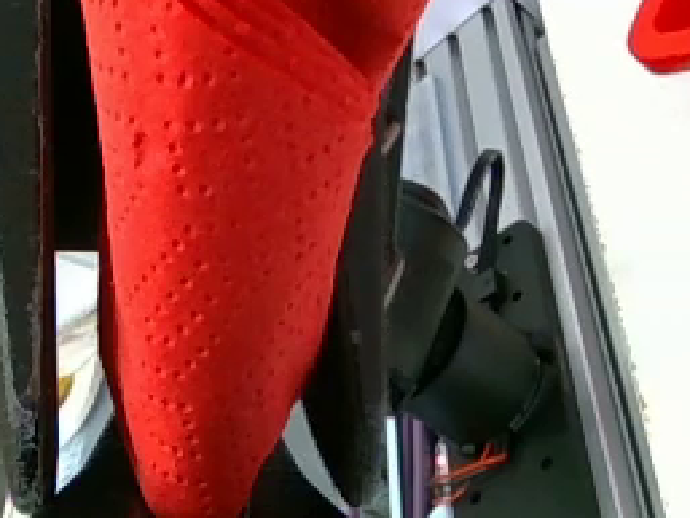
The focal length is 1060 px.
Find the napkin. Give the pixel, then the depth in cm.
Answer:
(264, 52), 7.2 cm

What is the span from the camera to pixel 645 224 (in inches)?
20.45

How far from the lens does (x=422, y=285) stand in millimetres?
425

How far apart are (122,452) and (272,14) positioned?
0.193 ft

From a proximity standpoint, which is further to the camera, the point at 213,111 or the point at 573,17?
the point at 573,17

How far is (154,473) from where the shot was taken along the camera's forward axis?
0.308 ft

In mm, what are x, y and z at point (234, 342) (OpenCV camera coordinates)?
(-9, 7, 86)

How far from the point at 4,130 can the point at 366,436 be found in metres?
0.05

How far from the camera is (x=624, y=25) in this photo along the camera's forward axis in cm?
61.0

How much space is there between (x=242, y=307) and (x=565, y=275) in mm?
466

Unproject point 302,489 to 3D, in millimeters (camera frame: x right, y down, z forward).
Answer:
(-4, 23, 105)

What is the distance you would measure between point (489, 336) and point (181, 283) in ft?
1.33

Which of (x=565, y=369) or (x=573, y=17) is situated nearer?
(x=565, y=369)

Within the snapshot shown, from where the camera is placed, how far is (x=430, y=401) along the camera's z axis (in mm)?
477

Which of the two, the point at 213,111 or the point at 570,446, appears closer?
the point at 213,111

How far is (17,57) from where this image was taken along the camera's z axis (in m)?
0.11

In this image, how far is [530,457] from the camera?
1.593 ft

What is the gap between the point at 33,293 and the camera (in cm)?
11.6
